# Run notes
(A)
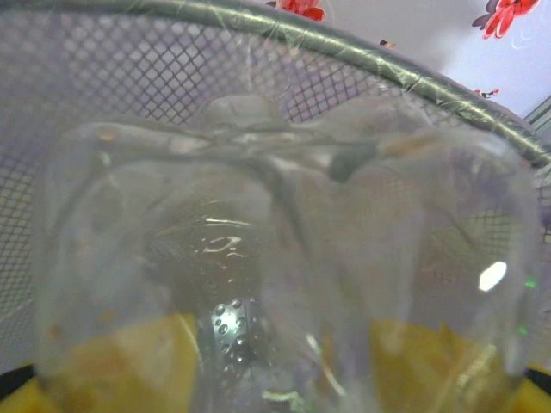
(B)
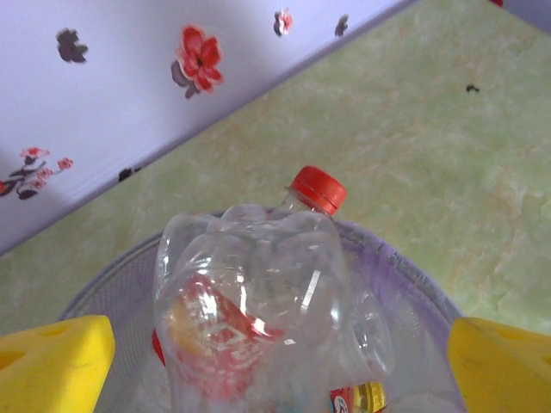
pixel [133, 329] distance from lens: 233 millimetres
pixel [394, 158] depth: 531 millimetres
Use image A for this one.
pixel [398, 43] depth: 509 millimetres
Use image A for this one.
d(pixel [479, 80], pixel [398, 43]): 208 millimetres
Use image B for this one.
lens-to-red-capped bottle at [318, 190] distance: 180 millimetres
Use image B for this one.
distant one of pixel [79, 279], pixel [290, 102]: Pixel [290, 102]
